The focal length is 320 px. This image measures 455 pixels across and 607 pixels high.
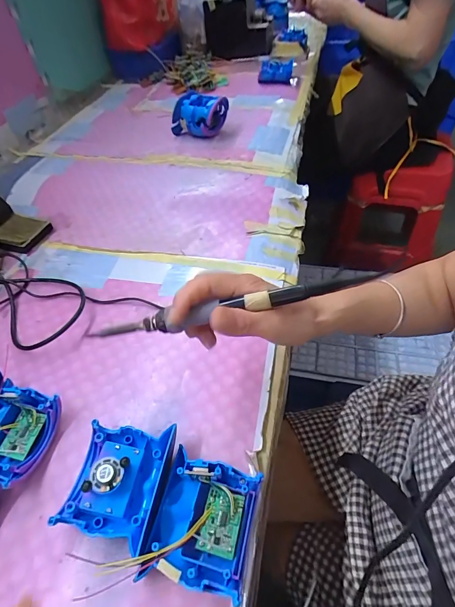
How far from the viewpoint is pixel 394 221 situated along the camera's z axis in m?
1.522

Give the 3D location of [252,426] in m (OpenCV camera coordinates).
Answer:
(0.025, 0.123, 0.322)

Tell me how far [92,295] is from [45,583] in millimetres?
300

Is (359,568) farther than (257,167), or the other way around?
(257,167)

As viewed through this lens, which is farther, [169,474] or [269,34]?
[269,34]

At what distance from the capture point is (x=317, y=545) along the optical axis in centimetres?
41.9

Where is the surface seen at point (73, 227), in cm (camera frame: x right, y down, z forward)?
(-26.1, -12.9, 54.5)

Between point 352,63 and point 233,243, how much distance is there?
897 mm

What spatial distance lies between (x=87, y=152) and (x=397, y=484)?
2.711 feet

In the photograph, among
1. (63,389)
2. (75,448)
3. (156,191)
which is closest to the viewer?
(75,448)

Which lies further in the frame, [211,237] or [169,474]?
[211,237]

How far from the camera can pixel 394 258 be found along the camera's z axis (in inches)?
48.10

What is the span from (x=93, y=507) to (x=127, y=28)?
995 millimetres

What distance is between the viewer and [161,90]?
883mm

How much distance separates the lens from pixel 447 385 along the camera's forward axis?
24.9cm

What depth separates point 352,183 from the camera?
1.123m

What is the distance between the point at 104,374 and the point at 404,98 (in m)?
1.023

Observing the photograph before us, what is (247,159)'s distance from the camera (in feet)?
1.978

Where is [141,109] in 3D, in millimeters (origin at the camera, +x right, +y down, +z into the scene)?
(-217, -492, 821)

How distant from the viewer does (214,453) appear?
306 millimetres

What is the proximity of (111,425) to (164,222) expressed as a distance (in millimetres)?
323

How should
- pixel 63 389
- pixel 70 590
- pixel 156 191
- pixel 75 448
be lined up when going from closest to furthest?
1. pixel 70 590
2. pixel 75 448
3. pixel 63 389
4. pixel 156 191

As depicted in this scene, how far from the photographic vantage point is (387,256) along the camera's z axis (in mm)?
1229
